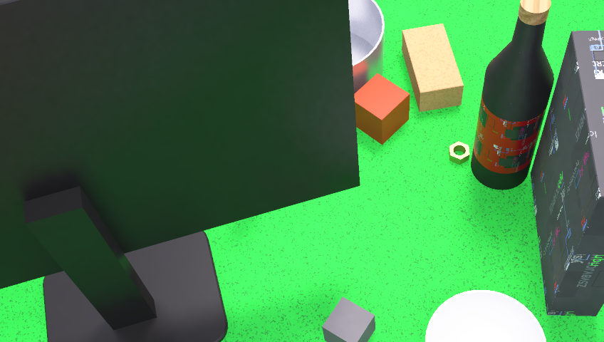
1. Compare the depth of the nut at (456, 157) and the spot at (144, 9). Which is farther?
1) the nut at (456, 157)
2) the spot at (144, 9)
1
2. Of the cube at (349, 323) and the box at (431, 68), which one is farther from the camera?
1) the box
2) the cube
1
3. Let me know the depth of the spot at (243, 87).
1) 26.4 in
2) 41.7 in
1
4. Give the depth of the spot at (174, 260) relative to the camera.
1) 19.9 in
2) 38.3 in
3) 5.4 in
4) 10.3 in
2
